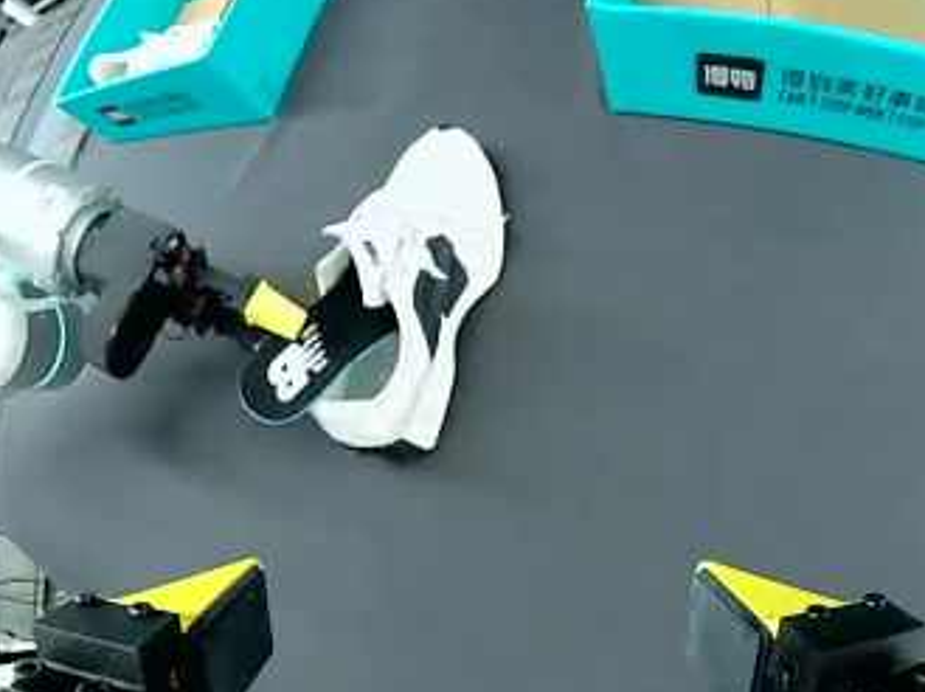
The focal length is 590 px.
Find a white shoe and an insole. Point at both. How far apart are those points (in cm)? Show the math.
White shoe: at (423, 243), depth ~ 44.7 cm
Insole: at (285, 375), depth ~ 42.2 cm
Offset in the image plane ~ 14.3 cm
Depth offset = 44.7 - 42.2 = 2.5 cm
Total distance = sqrt(offset in the image plane**2 + depth offset**2) = sqrt(14.3**2 + 2.5**2) = 14.5 cm
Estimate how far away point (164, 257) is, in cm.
36.8
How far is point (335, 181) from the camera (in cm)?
58.7
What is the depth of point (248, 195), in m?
0.625
